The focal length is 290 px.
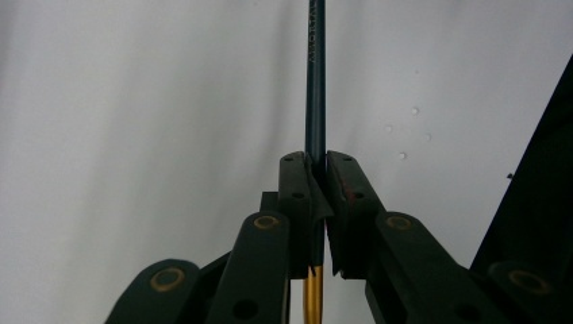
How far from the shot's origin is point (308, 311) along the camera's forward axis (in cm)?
8.6

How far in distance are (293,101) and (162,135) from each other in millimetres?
68

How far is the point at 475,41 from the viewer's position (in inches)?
5.31

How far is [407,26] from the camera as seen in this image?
135 millimetres

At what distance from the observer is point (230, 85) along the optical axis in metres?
0.142

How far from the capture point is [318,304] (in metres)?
0.086

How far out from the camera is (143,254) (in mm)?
157

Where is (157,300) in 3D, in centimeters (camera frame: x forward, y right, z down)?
(4.9, -2.2, 2.3)

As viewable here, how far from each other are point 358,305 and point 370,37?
5.43 inches

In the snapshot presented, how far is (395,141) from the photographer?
143 millimetres

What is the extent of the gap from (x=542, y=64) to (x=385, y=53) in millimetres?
73

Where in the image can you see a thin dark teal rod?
(314,74)

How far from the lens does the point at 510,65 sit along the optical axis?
13.6 cm

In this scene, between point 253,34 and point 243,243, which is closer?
point 243,243

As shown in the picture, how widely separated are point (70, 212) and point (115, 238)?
2.7 centimetres

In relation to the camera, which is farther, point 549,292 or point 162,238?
point 162,238

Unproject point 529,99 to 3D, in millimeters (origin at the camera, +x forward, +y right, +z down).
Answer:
(138, 115, -31)
